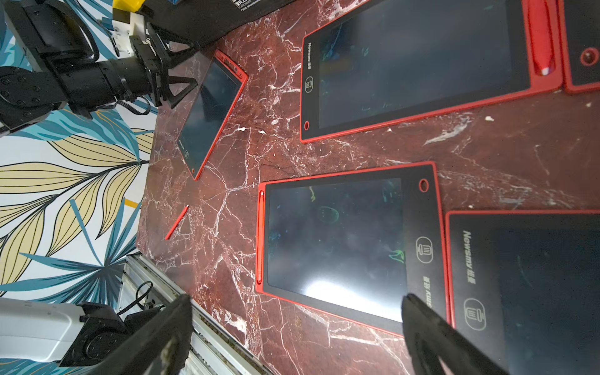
- Robot, how far forward along the approach axis is the small tablet at column 348, row 229 from your fingertips?
- 12.0 cm.
- In order to align with the small tablet at column 348, row 229, should the arm translate left or right?
- Right.
- the move, not forward, that aims the claw at the writing tablet at column 407, row 60?
- Right by 11.0 cm, up by 9.8 cm.
- Distance from the jaw tips to the red stylus at column 184, row 211 along the approach axis?
- 31.4 cm.
- In the approach direction, what's the distance between the fingertips and the writing tablet at column 407, row 60?
- 17.7 cm.
- How far sideways must you move the gripper to be aligned with the red stylus at column 184, row 211?
- Left by 23.9 cm.
